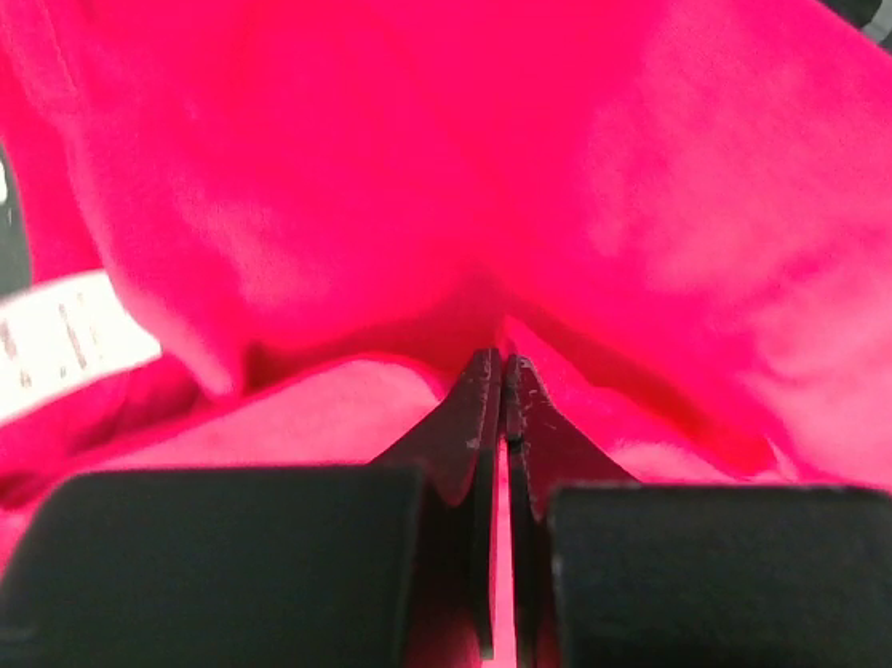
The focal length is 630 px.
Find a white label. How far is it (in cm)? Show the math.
Location: (69, 336)
Edge pixels: (39, 288), (80, 385)
Span in pixels = sqrt((80 - 39)^2 + (385 - 288)^2) = 105 px
Real span ≈ 2.3 cm
Distance from the camera = focal length * real span / span in pixels = 630 * 2.3 / 105 = 13.8 cm
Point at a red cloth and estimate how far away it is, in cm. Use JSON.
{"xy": [400, 136], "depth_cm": 14.1}
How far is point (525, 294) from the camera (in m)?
0.168
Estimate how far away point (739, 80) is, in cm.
14.6
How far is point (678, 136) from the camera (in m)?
0.152
